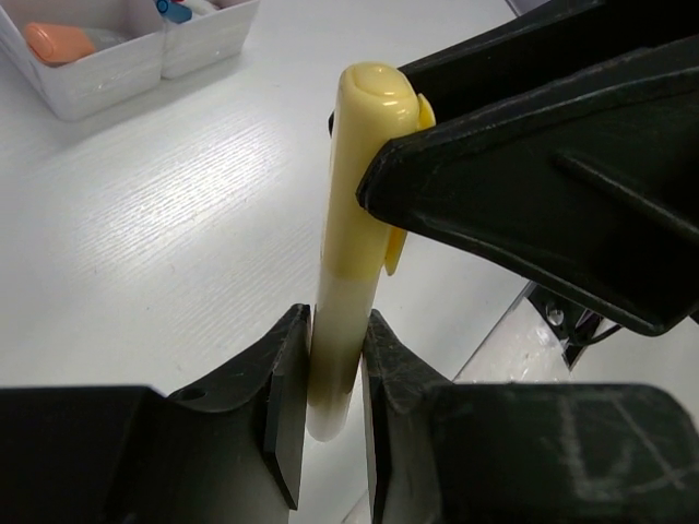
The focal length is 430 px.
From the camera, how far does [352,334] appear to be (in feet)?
0.37

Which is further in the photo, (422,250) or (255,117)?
(422,250)

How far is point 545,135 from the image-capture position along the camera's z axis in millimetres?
77

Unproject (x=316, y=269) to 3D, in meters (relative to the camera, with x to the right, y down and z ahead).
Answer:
(-0.034, 0.001, 0.407)

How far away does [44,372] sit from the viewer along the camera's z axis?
29.6 centimetres

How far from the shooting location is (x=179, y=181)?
0.37 metres

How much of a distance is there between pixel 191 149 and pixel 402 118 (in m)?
0.34

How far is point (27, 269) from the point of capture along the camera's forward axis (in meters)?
0.30

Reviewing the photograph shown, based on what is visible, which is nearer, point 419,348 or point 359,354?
point 359,354

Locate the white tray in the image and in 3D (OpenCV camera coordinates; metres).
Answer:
(104, 87), at (-0.191, -0.139, 0.325)

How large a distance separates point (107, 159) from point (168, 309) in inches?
5.20

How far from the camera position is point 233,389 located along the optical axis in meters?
0.08

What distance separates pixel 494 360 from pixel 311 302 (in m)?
0.22

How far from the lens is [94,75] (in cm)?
30.5

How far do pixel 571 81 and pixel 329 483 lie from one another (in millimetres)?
366

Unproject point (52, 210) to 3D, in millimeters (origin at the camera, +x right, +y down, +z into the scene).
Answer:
(-227, -44, 320)

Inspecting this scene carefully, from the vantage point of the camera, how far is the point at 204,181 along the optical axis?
0.38 metres

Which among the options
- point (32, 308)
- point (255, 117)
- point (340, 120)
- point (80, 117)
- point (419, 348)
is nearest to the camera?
point (340, 120)

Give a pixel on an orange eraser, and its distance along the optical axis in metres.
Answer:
(60,40), 0.270 metres
